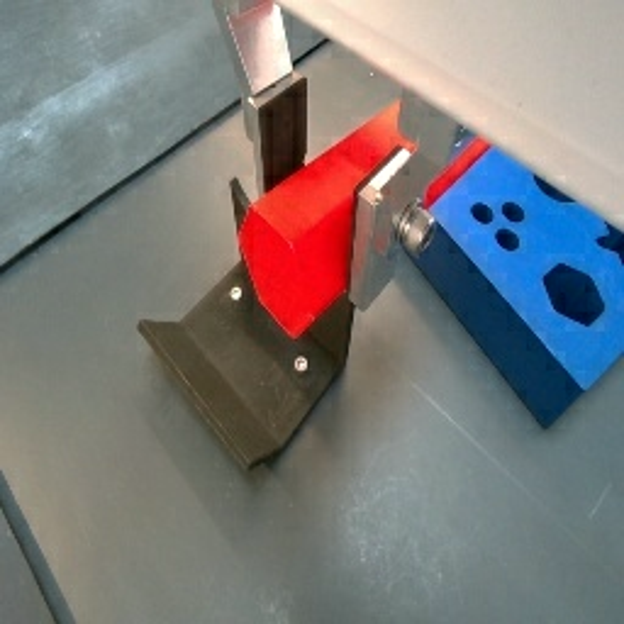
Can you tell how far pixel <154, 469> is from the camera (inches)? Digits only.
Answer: 10.6
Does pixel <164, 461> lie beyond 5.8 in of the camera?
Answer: yes
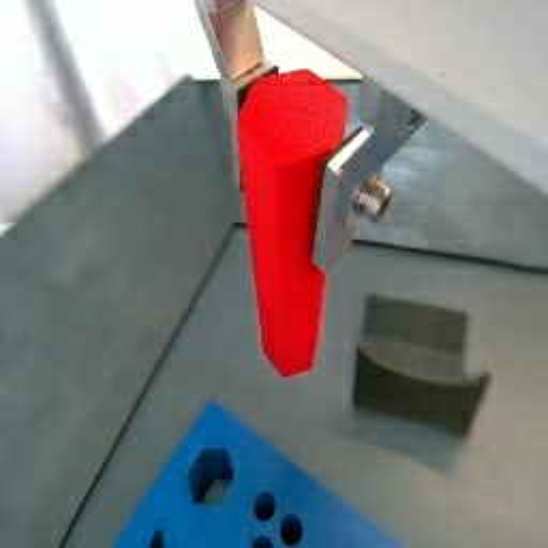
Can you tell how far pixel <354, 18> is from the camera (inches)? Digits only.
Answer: 3.2
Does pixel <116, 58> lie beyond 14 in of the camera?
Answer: yes
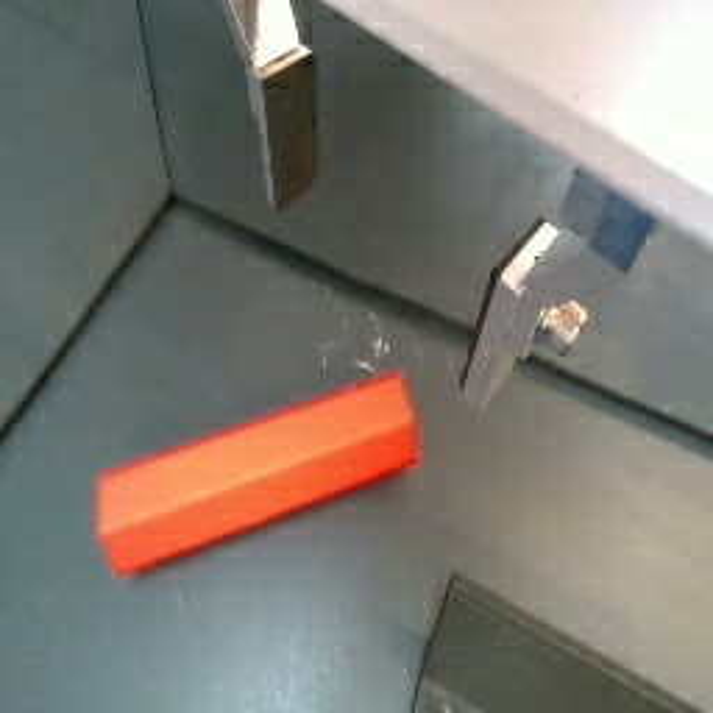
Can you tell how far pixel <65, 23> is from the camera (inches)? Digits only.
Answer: 11.0
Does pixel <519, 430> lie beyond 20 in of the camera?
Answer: no
